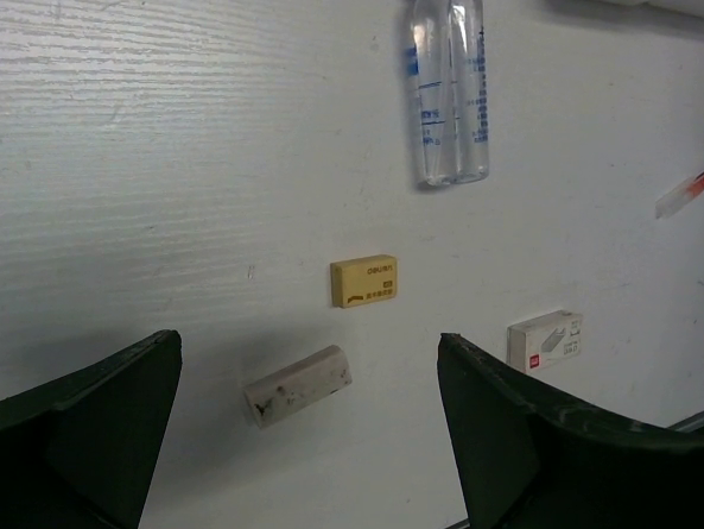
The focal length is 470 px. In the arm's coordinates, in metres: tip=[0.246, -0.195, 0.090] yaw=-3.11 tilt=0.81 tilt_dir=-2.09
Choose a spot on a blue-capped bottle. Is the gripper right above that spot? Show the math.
Blue-capped bottle: pixel (446, 65)
Where the gripper would land: (231, 294)
Offset right in the picture ≈ 0.098 m
Offset up in the picture ≈ 0.104 m
Picture right, in the arm's axes = (cos(yaw), sin(yaw)) = (cos(-3.11), sin(-3.11)) = (-1.000, -0.032)
Picture up, in the arm's axes = (-sin(yaw), cos(yaw)) = (0.032, -1.000)
Move = offset right * picture right + offset up * picture up = 0.098 * (-1.000, -0.032) + 0.104 * (0.032, -1.000) = (-0.095, -0.107) m
New position = tip + move = (0.246, -0.195) + (-0.095, -0.107) = (0.151, -0.302) m
Length of the move = sqrt((-0.095)^2 + (-0.107)^2) = 0.143 m
Lined up (within 0.02 m)? 0.143 >= 0.02, so no
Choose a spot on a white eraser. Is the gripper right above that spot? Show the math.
White eraser: pixel (321, 375)
Where the gripper would land: (231, 294)
Offset right in the picture ≈ 0.042 m
Offset up in the picture ≈ -0.044 m
Picture right, in the arm's axes = (cos(yaw), sin(yaw)) = (cos(-3.11), sin(-3.11)) = (-1.000, -0.032)
Picture up, in the arm's axes = (-sin(yaw), cos(yaw)) = (0.032, -1.000)
Move = offset right * picture right + offset up * picture up = 0.042 * (-1.000, -0.032) + (-0.044) * (0.032, -1.000) = (-0.043, 0.043) m
New position = tip + move = (0.246, -0.195) + (-0.043, 0.043) = (0.203, -0.152) m
Length of the move = sqrt((-0.043)^2 + 0.043^2) = 0.061 m
Lined up (within 0.02 m)? 0.061 >= 0.02, so no
